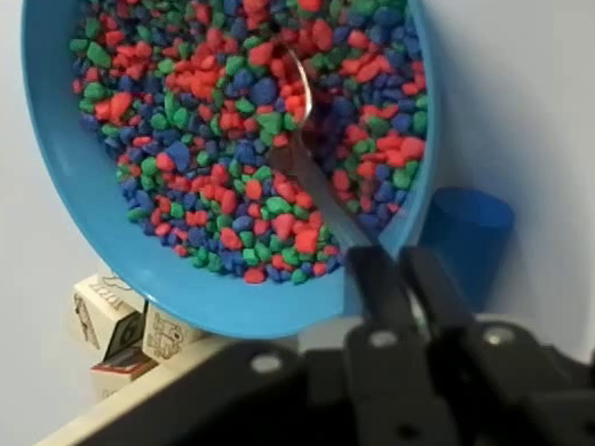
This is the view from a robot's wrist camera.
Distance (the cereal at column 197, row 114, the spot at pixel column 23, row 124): 160 mm
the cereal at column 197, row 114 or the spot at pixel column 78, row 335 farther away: the spot at pixel column 78, row 335
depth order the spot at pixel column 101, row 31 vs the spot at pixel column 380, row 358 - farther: the spot at pixel column 101, row 31
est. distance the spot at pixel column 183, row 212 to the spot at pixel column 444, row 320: 213 mm
